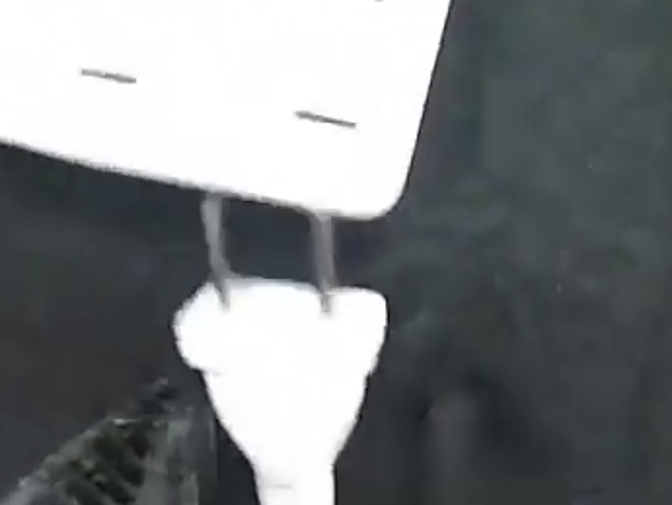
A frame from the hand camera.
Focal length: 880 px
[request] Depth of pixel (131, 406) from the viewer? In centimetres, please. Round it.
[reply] The depth is 12 centimetres.
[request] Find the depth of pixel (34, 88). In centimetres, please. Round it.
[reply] It's about 10 centimetres away.
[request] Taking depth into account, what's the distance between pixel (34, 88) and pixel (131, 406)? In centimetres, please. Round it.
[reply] It comes to 5 centimetres.
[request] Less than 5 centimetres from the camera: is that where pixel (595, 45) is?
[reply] no
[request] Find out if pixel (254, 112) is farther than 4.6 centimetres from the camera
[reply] yes
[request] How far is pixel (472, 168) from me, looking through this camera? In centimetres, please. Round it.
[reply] It's about 11 centimetres away.
